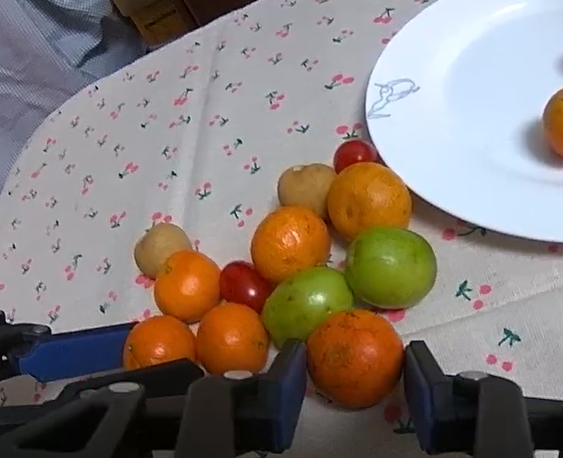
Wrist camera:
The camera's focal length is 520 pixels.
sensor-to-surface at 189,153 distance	12.6 inches.
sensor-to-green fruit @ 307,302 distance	7.3 inches.
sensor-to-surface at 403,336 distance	7.1 inches.
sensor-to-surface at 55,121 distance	17.9 inches.
